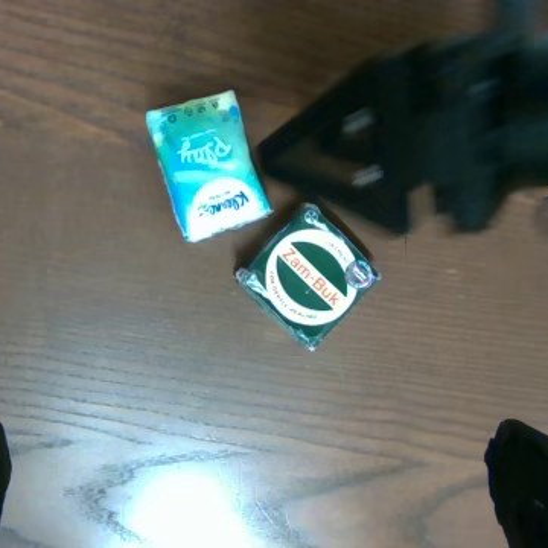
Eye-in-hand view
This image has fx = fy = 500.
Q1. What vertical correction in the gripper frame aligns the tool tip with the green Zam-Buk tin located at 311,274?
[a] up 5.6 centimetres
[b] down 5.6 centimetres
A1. [b] down 5.6 centimetres

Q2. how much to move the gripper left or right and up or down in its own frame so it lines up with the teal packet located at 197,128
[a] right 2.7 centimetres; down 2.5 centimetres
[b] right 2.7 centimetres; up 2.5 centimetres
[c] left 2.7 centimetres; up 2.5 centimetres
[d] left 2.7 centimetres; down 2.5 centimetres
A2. [c] left 2.7 centimetres; up 2.5 centimetres

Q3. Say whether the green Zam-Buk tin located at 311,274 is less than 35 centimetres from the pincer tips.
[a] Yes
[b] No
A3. [a] Yes

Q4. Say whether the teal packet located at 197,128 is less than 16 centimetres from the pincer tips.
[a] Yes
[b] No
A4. [b] No

